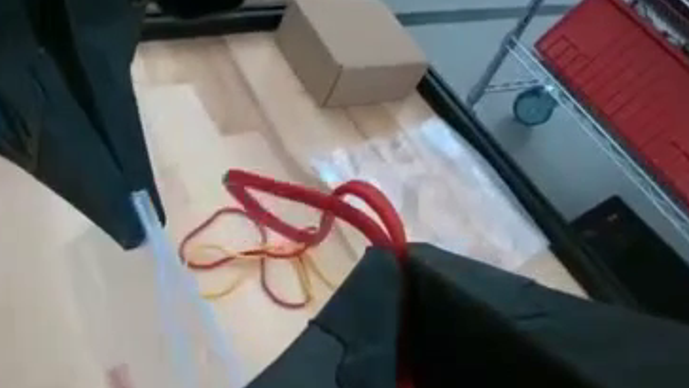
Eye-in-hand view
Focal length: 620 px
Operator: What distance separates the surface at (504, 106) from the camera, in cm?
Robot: Around 197.1cm.
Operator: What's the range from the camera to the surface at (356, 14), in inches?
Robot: Looks like 23.1in.
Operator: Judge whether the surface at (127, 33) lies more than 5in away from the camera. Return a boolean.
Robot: True
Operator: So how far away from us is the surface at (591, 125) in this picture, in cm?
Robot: Around 141.1cm.
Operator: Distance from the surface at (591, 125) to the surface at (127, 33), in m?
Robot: 1.397m or so.
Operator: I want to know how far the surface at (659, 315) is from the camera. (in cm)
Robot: Roughly 76.7cm.
